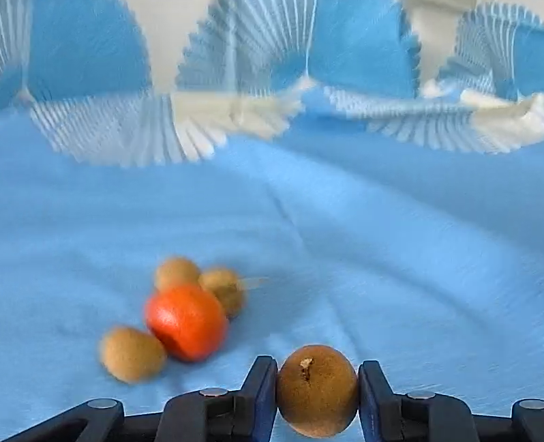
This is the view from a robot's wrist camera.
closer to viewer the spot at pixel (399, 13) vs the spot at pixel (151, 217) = spot at pixel (151, 217)
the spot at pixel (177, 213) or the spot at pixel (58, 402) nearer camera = spot at pixel (58, 402)
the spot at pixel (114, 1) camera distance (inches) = 18.1
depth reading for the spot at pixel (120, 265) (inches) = 11.4
